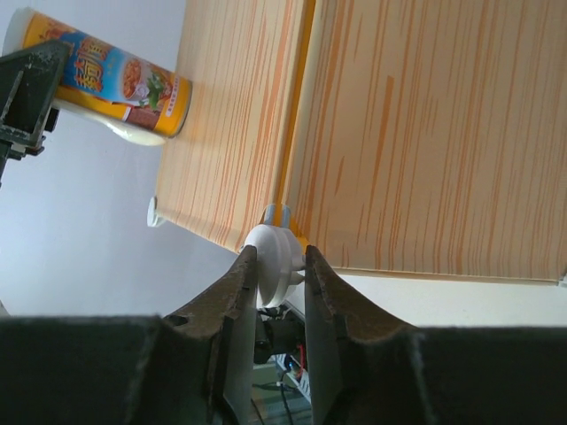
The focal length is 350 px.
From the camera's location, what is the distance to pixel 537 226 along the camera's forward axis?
0.23m

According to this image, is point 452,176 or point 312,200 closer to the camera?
point 312,200

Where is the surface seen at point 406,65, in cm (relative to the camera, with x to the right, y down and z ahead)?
(6.6, -8.0, 18.8)

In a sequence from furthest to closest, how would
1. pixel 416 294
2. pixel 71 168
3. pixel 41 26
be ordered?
pixel 71 168 → pixel 416 294 → pixel 41 26

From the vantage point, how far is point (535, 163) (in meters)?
0.22

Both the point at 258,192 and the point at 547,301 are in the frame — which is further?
the point at 547,301

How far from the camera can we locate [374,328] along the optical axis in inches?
2.65

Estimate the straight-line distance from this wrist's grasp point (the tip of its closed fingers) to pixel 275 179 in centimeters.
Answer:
3.4

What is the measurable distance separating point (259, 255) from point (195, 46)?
288mm

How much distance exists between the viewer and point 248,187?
18.2cm

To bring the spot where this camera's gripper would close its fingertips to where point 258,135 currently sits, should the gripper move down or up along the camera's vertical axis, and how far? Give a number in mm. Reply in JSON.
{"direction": "up", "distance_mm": 57}

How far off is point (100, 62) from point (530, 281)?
36.9cm

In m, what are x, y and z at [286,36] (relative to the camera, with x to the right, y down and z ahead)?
(0.000, -0.088, 0.172)

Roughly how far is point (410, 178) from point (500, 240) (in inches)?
3.10

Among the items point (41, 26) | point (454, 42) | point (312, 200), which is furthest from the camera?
point (41, 26)

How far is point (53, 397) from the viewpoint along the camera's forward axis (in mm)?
30

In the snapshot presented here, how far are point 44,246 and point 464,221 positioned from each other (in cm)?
76.7

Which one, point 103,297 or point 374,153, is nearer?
point 374,153

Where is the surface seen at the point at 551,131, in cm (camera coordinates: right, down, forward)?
(17.5, -5.4, 22.7)

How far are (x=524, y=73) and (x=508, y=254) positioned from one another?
118mm

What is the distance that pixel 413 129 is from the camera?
192 mm

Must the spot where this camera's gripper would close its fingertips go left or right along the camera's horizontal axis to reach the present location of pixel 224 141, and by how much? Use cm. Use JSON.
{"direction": "left", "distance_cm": 3.8}

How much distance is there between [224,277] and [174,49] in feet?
2.55

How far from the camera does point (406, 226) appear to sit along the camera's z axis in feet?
0.62

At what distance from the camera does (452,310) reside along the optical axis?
0.41 m

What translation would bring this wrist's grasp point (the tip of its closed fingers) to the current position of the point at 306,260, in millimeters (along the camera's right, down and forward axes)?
(10, 1, -18)

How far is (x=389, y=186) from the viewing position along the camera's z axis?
0.19 meters
